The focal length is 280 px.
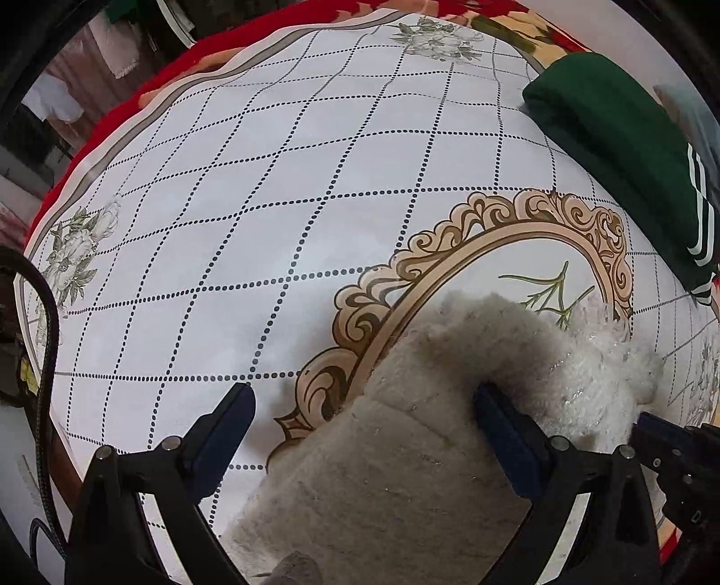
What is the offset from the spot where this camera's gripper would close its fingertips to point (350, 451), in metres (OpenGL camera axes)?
(-0.005, -0.037, 0.012)

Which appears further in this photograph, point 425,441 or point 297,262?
point 297,262

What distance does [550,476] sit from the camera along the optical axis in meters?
0.054

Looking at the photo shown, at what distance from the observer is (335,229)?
164 mm

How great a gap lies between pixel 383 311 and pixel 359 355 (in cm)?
2.8

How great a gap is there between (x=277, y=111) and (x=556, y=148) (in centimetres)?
26.7

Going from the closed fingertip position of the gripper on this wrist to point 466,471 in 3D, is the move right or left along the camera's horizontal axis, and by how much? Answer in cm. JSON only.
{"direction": "right", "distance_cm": 5.3}

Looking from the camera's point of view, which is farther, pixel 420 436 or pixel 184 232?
pixel 184 232

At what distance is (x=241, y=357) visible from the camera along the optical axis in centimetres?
14.5

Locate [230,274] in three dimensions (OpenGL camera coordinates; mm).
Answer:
(-83, 17, -158)

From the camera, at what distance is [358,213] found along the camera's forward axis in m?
0.167

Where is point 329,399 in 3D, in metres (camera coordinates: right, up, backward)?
(-0.018, -0.052, -0.141)

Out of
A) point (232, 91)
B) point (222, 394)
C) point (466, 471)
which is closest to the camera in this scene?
point (466, 471)

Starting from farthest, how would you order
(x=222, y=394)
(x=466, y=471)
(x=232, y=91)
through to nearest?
1. (x=232, y=91)
2. (x=222, y=394)
3. (x=466, y=471)

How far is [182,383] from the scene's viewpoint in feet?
0.461

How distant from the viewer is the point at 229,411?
3.35 inches

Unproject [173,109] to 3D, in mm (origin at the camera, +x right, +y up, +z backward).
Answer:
(-201, 205, -185)

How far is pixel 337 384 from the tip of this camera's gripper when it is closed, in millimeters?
20

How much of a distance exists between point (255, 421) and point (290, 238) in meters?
0.111

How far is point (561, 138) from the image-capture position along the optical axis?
18.4 centimetres

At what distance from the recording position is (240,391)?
0.319 feet

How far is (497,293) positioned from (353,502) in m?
0.142

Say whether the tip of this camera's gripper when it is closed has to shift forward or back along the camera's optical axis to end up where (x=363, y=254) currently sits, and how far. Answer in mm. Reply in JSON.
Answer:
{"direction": "forward", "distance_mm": 29}

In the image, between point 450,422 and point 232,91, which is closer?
point 450,422

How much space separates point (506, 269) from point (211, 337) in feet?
0.614

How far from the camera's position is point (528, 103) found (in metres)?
0.187

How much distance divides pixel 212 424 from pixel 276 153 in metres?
0.186
